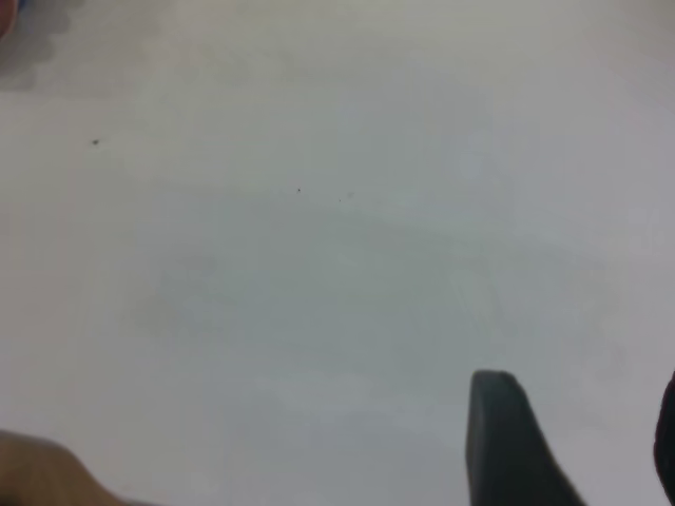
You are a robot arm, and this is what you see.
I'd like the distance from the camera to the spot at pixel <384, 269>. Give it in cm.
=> Roughly 50.0 cm
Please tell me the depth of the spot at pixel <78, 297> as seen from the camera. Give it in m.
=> Roughly 0.478 m
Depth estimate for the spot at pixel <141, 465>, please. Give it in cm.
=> Roughly 41.8 cm
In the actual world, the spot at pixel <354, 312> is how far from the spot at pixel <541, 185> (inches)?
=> Roughly 8.0 in
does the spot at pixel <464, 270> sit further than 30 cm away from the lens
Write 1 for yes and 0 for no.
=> 1
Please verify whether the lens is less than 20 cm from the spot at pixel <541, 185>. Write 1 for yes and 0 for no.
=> 0
